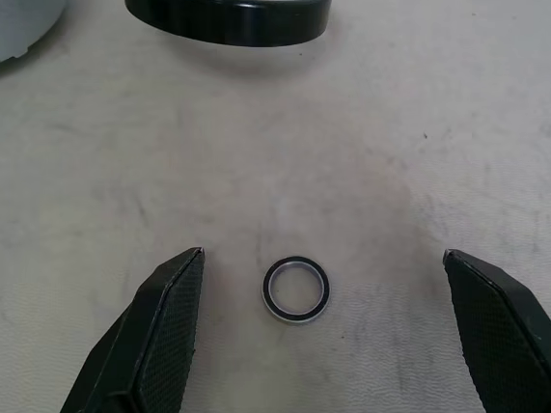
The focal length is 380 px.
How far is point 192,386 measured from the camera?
0.304 feet

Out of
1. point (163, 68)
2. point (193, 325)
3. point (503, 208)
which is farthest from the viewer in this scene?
point (163, 68)

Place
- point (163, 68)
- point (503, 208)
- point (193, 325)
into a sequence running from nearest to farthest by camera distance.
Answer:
point (193, 325)
point (503, 208)
point (163, 68)

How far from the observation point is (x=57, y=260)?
108mm

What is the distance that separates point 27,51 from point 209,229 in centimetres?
11.6

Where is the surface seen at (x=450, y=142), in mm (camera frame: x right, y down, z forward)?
(63, -23, 133)

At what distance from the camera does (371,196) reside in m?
0.121

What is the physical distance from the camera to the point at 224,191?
122mm

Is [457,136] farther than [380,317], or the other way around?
[457,136]

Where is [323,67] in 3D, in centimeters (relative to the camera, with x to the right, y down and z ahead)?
(2.0, -5.7, 15.1)

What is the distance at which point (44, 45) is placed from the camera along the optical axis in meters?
0.156

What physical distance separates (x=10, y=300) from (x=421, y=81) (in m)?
0.158

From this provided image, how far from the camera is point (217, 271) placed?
10.8 centimetres

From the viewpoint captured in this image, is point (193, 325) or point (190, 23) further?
point (190, 23)

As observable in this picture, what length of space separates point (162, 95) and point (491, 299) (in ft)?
0.415

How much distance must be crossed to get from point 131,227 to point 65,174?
0.033 meters

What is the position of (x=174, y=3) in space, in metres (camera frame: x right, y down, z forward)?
(-0.032, -0.065, 0.118)

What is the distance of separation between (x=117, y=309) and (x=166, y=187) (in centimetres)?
4.0

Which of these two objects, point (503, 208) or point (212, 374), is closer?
point (212, 374)

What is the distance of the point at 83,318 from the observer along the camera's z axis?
0.099m

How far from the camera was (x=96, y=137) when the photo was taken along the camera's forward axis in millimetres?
132

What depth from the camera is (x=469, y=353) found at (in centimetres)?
8.7

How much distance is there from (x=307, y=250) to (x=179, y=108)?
73mm
